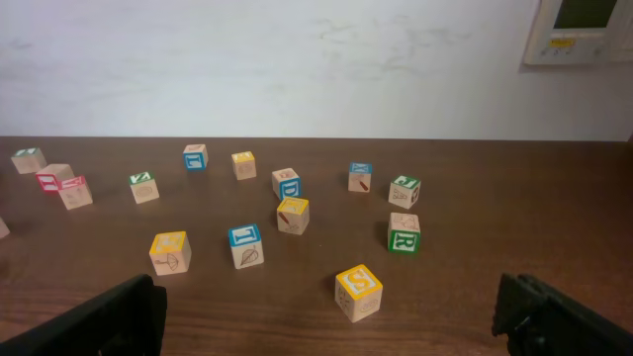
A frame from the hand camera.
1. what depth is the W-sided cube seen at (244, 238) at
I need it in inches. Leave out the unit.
12.6
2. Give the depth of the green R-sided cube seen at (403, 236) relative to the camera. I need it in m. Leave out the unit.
0.336
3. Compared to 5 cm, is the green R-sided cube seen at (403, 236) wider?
No.
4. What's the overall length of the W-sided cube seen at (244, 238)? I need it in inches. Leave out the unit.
1.6
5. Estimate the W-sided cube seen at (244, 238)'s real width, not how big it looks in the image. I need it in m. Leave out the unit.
0.028
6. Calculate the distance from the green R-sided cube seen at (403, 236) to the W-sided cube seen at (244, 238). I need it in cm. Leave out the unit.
16.3
